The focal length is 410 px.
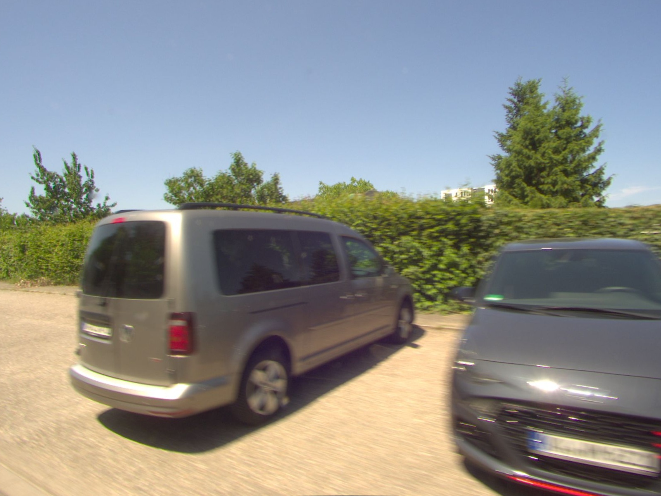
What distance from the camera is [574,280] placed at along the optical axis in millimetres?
4620

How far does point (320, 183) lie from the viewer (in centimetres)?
3924

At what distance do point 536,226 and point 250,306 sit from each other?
6242mm

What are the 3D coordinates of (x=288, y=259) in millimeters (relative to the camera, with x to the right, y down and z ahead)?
(-396, 109, 3904)

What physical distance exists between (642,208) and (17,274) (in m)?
24.3

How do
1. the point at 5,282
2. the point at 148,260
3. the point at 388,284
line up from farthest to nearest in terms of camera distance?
the point at 5,282 → the point at 388,284 → the point at 148,260

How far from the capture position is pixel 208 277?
3090 millimetres

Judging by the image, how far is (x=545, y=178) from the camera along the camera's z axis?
2230 cm

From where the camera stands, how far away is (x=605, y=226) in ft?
22.8

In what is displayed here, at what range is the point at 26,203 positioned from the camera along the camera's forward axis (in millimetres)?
22699

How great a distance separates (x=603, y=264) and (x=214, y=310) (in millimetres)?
3435

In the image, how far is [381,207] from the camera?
9.16m

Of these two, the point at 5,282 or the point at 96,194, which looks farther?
the point at 96,194

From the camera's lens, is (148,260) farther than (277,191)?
No

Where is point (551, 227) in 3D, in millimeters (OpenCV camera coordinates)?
(4186, -374, 7548)

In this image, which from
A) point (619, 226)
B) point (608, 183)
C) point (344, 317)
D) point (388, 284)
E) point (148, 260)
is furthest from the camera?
point (608, 183)

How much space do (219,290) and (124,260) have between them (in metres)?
0.75

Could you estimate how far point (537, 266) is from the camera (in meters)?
3.94

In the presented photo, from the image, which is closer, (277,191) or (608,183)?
(277,191)

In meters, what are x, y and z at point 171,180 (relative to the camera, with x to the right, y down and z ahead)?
(-5.76, -2.35, 14.96)

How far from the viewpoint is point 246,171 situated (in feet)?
45.9

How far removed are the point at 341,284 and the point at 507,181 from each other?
21766mm

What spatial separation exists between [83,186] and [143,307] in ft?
77.6
